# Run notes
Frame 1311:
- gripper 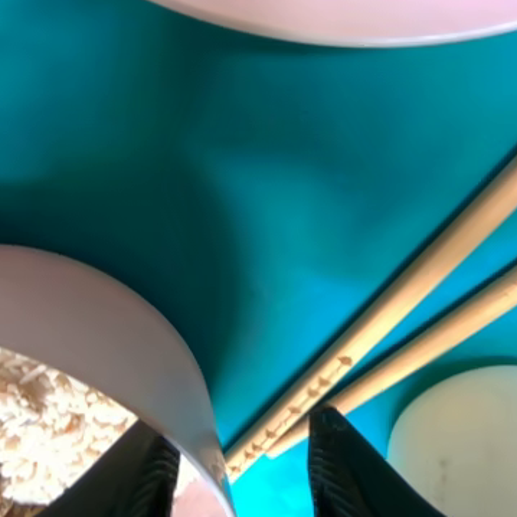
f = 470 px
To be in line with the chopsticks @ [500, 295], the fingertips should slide 6.4 centimetres to the right.
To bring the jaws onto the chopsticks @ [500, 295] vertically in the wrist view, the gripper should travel 1.3 centimetres up.
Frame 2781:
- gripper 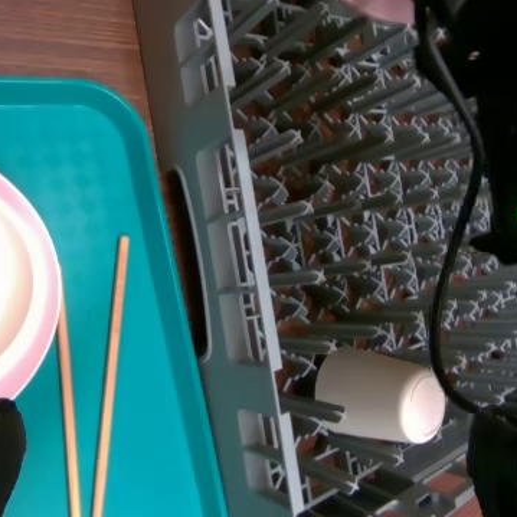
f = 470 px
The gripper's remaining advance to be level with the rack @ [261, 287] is 19.5 centimetres.
